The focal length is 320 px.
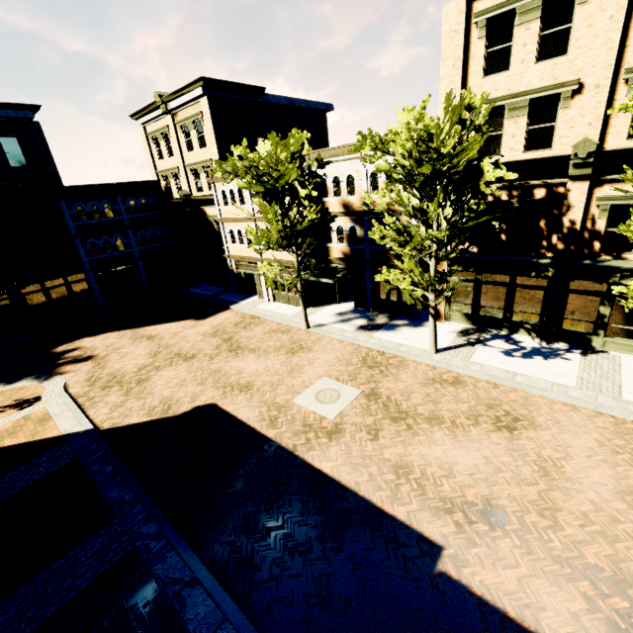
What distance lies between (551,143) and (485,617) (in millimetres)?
15404

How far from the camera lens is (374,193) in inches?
555

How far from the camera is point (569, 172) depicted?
12.1 m

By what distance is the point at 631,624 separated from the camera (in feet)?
19.3

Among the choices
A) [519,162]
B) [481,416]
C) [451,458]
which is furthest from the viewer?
[519,162]

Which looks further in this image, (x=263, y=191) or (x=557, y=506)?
(x=263, y=191)

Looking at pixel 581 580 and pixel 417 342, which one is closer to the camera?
pixel 581 580

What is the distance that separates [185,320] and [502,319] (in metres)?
20.0

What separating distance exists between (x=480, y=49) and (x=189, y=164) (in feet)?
69.0

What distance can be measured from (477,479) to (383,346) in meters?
7.83

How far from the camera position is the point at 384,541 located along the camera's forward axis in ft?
25.1

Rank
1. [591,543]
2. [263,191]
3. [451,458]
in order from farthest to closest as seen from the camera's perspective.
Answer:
[263,191] > [451,458] > [591,543]

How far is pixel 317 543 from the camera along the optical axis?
7785mm

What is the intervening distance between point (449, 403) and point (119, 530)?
1114 cm

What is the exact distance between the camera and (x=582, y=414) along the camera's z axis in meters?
10.7

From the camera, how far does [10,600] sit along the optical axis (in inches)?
283

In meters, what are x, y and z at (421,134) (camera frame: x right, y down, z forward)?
(3.30, -5.71, 9.91)

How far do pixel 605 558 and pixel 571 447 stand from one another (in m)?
3.29

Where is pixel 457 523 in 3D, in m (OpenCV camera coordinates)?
(3.51, 5.15, 7.87)

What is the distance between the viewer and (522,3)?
450 inches

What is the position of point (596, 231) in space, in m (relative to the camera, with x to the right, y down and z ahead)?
(11.13, -3.36, 12.56)

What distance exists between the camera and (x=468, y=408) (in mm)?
11531

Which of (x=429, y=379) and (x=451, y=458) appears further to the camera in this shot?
(x=429, y=379)
